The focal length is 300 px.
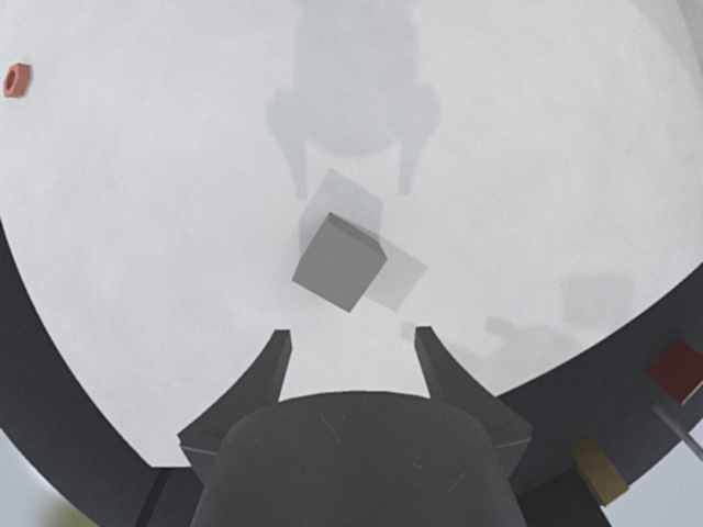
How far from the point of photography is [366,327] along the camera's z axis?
216 millimetres

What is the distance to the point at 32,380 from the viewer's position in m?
1.063

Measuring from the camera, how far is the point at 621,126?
171mm

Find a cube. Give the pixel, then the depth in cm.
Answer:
(339, 262), 16.0 cm

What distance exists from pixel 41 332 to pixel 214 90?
1.770 m

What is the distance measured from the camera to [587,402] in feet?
3.937

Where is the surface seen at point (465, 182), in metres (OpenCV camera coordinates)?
(0.075, -0.053, 0.186)

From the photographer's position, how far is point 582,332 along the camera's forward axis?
231 mm

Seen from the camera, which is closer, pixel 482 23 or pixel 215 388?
pixel 482 23

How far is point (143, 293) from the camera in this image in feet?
0.661

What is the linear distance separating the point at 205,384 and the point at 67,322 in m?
0.169

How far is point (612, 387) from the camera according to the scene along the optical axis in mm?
1189

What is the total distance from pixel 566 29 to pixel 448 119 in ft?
0.479

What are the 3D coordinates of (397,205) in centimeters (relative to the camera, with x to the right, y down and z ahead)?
(2.9, -3.7, 19.0)

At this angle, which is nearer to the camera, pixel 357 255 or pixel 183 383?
pixel 357 255

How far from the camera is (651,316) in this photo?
3.471 ft

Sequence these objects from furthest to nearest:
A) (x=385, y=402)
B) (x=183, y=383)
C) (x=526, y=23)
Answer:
(x=183, y=383)
(x=526, y=23)
(x=385, y=402)

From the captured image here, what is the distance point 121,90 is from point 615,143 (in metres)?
0.396
